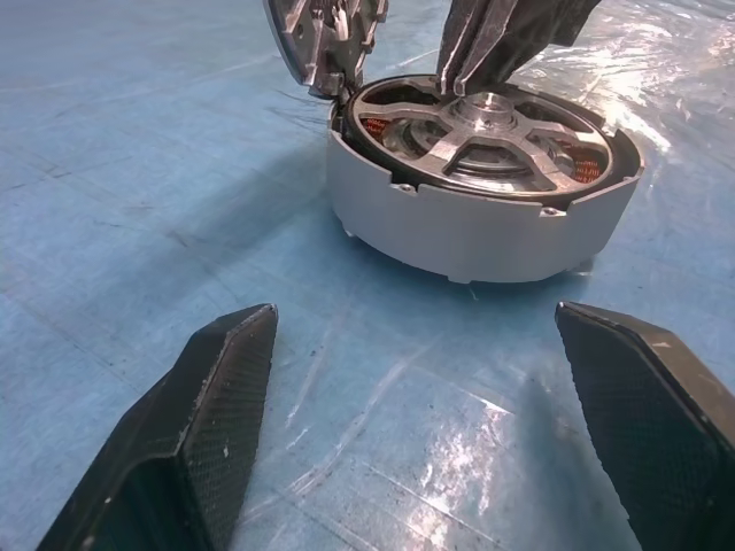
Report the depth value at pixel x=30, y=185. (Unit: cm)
14.9 cm

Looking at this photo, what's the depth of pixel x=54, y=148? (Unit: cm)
16.7 cm

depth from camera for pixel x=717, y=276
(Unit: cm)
14.0 cm

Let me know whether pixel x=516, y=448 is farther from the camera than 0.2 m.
no

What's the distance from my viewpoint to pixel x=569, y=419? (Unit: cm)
10.1 cm

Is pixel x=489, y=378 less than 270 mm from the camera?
yes

